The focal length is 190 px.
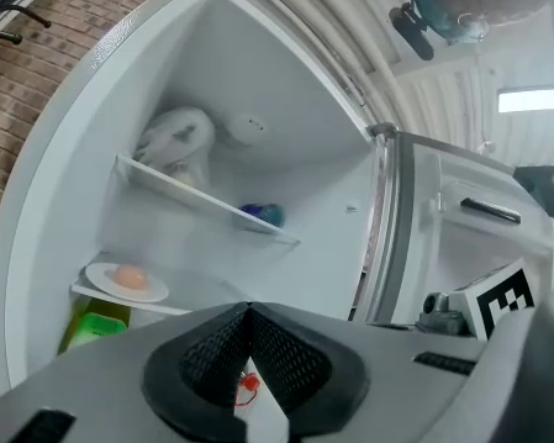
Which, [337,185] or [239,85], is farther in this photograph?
[337,185]

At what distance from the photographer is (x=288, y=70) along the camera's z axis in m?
0.248

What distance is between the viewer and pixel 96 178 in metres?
0.151

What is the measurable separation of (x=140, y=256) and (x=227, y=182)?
1.184 feet

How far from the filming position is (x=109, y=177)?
19.8cm

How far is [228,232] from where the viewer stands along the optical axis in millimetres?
637

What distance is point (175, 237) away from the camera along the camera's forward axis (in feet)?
1.684

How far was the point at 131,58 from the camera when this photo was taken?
92 mm

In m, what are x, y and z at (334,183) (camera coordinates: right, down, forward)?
(0.141, -0.091, 0.441)

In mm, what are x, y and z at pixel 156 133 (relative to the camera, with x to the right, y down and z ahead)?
(-239, -177, 302)

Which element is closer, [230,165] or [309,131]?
[309,131]

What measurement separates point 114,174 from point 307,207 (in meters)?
0.423

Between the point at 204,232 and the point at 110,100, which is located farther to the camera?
the point at 204,232

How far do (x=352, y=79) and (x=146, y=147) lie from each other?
1579 millimetres

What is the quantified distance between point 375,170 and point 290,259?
0.285m

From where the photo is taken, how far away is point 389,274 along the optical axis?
299 mm

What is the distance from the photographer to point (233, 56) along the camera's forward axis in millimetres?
228
